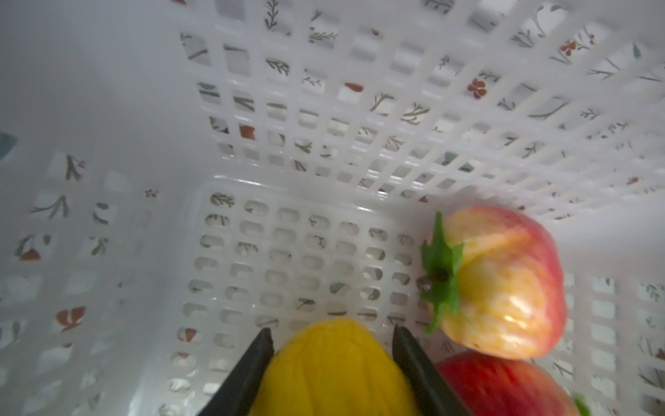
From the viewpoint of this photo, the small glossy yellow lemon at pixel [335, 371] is seven centimetres away.
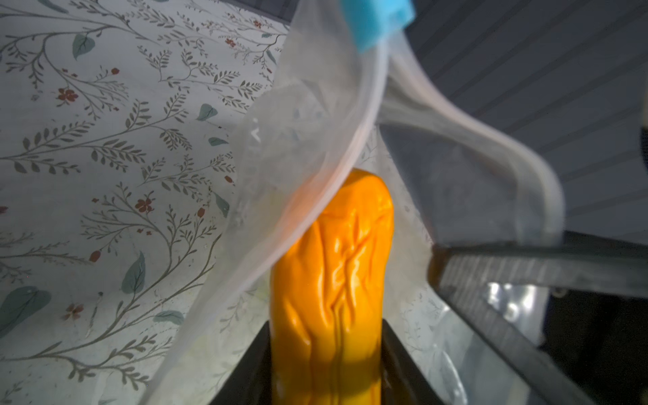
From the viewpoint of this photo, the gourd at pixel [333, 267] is six centimetres away.
